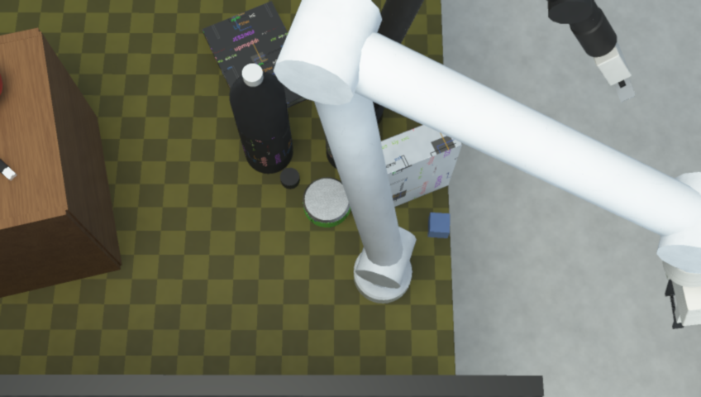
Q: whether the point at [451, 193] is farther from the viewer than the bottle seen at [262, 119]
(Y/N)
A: Y.
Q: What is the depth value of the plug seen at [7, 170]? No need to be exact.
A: 1.2 meters, roughly.
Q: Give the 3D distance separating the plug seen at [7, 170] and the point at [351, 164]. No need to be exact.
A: Around 0.5 meters.
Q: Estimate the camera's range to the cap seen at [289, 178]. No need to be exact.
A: Looks like 1.5 meters.
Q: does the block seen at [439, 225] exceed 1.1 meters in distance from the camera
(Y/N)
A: Y.
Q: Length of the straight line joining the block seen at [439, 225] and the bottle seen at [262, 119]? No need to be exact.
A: Somewhere around 0.4 meters.
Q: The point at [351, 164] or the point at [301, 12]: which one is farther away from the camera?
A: The point at [351, 164] is more distant.
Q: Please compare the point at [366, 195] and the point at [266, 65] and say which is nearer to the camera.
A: The point at [366, 195] is nearer the lens.
